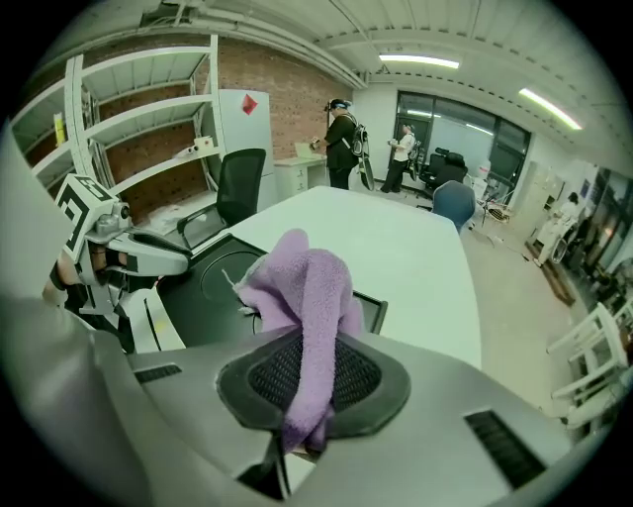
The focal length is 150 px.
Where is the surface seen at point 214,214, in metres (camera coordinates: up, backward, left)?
(0.403, -1.382, 1.125)

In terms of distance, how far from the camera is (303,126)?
2210 mm

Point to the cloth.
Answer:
[309,288]

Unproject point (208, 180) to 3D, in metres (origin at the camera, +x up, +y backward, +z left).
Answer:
(0.817, -1.383, 1.271)

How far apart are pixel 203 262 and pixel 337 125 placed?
6.301 feet

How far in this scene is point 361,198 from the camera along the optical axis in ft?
1.898

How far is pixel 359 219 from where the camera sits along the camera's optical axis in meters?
0.447

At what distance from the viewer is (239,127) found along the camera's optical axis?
999 mm

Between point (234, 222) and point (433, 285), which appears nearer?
point (433, 285)

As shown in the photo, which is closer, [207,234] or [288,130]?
[207,234]

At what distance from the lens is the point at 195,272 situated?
0.840ft

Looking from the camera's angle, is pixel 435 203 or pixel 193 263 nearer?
pixel 193 263

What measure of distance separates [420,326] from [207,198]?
5.768 ft

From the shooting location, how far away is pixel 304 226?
41.2cm

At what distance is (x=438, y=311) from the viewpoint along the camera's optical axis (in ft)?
0.688

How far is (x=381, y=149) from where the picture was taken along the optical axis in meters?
3.502

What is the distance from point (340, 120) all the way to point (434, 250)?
1834mm

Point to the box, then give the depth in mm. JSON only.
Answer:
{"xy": [214, 296], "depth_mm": 218}

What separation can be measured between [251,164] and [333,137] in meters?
1.265
